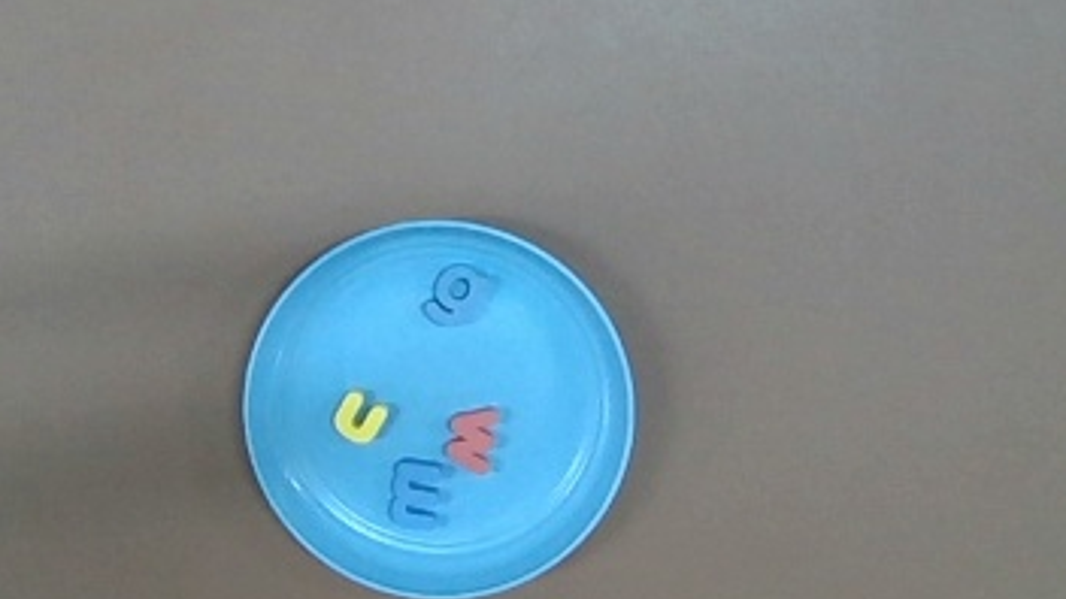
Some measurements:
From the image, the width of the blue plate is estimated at 198 millimeters.
